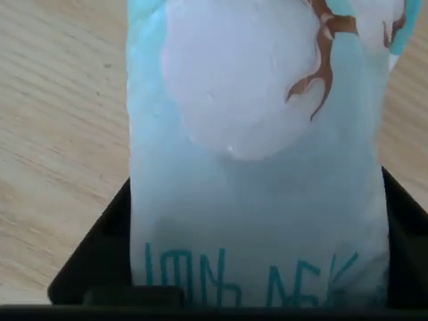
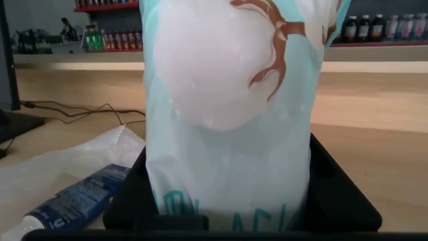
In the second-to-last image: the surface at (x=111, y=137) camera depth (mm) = 132
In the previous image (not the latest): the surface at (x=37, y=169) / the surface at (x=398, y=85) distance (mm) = 170
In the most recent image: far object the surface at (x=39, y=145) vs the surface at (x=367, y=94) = surface at (x=39, y=145)
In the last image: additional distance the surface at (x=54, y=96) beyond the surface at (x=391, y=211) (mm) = 476
